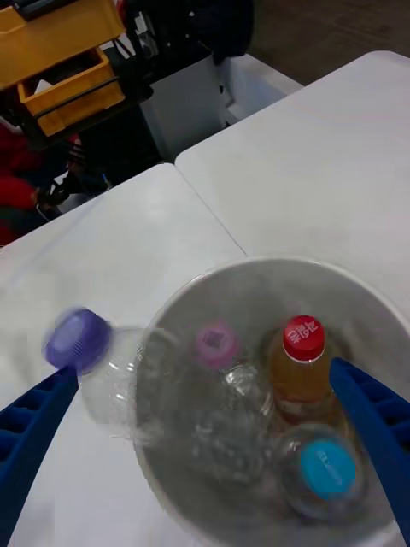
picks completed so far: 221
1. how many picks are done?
221 picks are done.
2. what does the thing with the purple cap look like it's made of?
clear plastic
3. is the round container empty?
No, there are bottles inside it.
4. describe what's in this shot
A gripper with two blue fingers is over a white table, with a round gray bin holding capped bottles and a blurry purple-capped bottle at the bin's edge.
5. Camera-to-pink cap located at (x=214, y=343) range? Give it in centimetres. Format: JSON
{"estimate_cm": 26.7}
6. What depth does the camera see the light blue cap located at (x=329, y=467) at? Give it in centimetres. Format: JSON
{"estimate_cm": 20.3}
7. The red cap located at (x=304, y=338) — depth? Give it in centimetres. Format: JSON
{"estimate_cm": 25.4}
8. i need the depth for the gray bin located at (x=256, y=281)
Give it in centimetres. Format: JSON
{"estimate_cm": 30.7}
